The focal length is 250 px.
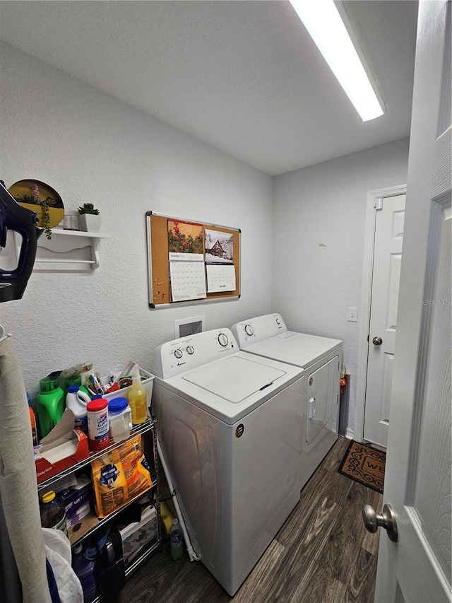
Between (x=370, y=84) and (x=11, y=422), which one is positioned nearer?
(x=11, y=422)

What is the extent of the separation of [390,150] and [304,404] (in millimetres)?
1970

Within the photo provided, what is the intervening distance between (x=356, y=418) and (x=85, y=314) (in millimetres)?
2268

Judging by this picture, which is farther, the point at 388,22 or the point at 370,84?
the point at 370,84

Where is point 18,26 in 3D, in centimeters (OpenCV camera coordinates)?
(-81, -108, 97)

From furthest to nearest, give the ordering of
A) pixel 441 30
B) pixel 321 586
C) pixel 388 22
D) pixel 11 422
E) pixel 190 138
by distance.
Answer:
pixel 190 138
pixel 321 586
pixel 388 22
pixel 11 422
pixel 441 30

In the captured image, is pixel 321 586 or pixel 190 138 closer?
pixel 321 586

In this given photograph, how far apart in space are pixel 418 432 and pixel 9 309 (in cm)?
148

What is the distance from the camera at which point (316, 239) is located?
2.30 metres

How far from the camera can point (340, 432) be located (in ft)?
7.45

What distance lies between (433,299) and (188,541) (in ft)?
5.47

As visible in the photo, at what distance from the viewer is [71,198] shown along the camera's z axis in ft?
4.15

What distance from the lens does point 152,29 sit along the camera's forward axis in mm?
994

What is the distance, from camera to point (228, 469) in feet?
3.53

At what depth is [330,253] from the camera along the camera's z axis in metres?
2.23

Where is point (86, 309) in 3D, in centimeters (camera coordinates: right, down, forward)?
(-75, 5, 134)

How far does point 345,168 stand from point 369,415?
2.11 m

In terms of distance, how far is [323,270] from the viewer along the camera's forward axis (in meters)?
2.28

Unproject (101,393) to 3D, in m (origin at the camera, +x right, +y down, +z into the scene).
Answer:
(-0.61, 0.45, 1.21)

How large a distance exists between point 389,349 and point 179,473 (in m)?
1.78

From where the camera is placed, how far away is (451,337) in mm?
391

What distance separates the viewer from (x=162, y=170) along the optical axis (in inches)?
63.7

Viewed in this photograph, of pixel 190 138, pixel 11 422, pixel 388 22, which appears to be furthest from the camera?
pixel 190 138
